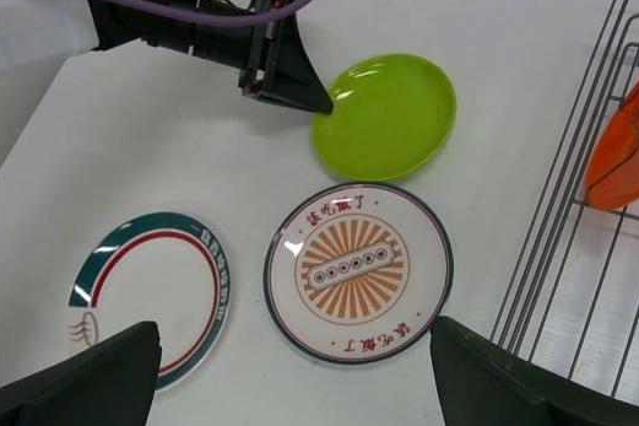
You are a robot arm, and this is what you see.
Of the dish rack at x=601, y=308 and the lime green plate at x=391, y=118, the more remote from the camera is the lime green plate.
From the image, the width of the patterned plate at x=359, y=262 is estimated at 0.178 metres.
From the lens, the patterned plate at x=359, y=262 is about 0.460 metres away.
